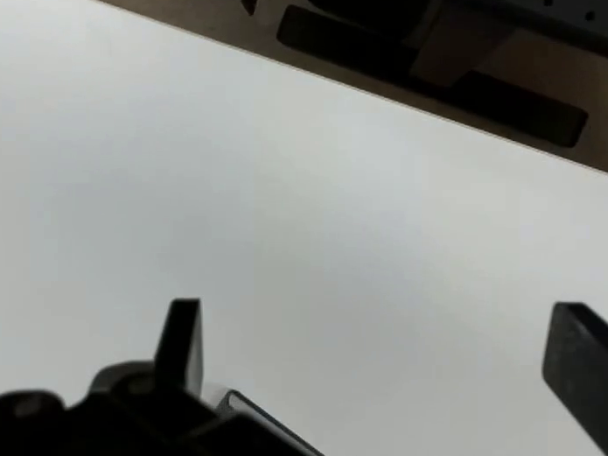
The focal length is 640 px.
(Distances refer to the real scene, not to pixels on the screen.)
| direct distance pixel (589, 453)–pixel (202, 65) | 491 millimeters |
| dist pixel (423, 312) to pixel (421, 103) | 824 millimeters |
| 3D distance between pixel (300, 102) and pixel (487, 368) | 291 millimeters |
| pixel (421, 103) z-depth | 1330 millimeters |
| measured depth of pixel (423, 312) | 584 millimeters |
| range to pixel (487, 368) | 585 millimeters |
| viewer distance to pixel (300, 102) | 579 millimeters |
| pixel (220, 277) range from camera | 592 millimeters |
